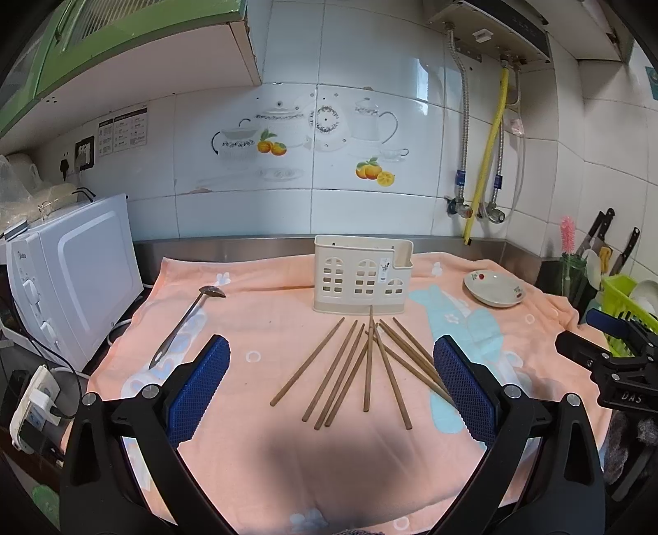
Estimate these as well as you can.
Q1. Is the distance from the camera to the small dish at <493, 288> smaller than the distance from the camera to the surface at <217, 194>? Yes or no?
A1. No

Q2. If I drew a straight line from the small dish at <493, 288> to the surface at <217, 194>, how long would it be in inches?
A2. 29.5 inches

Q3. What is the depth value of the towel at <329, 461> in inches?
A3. 8.8 inches

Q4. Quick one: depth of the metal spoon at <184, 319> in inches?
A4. 16.1 inches

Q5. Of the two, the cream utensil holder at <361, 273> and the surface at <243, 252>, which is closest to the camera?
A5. The cream utensil holder at <361, 273>

